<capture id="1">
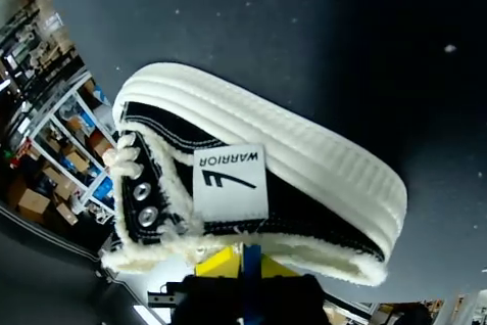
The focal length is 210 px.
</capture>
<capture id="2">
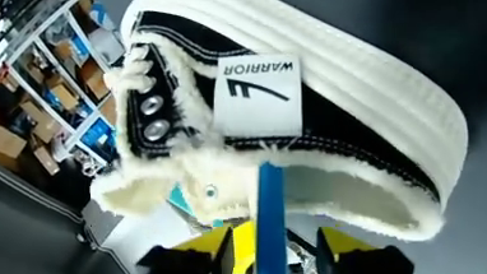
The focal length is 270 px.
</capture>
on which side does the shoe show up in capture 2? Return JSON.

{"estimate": "right"}

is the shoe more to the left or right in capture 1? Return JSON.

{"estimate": "right"}

